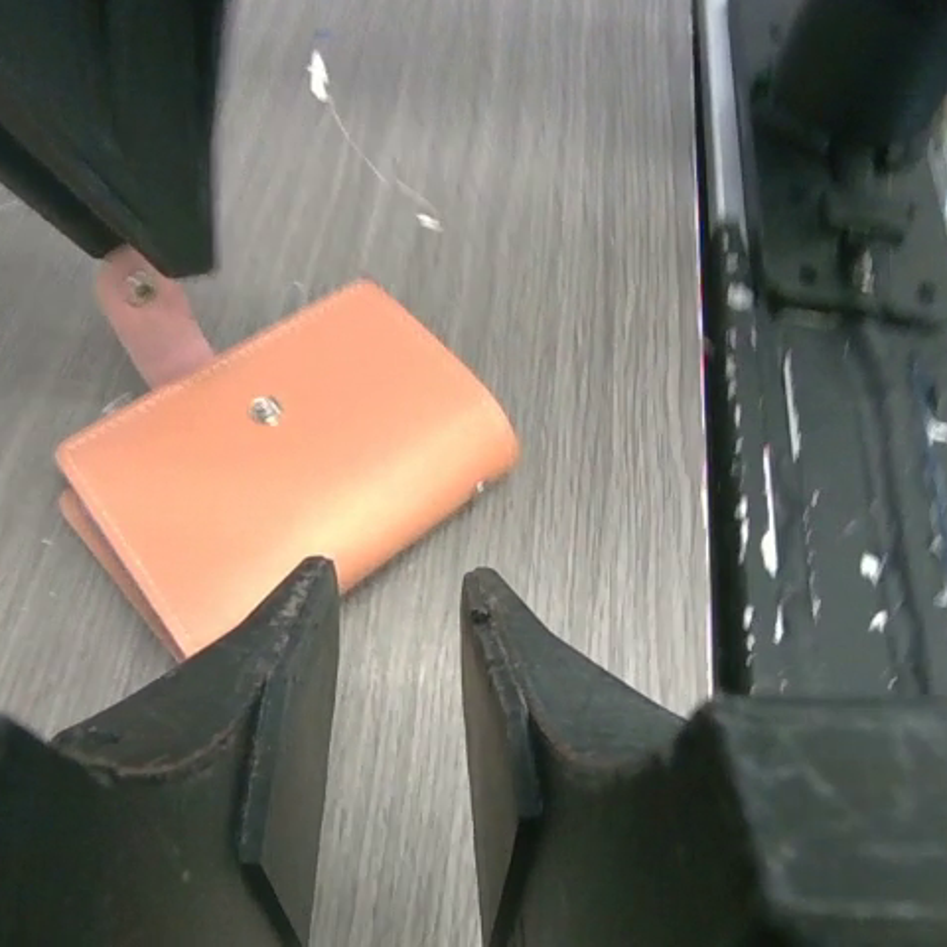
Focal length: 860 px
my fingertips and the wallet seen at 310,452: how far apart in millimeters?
Estimated at 82 mm.
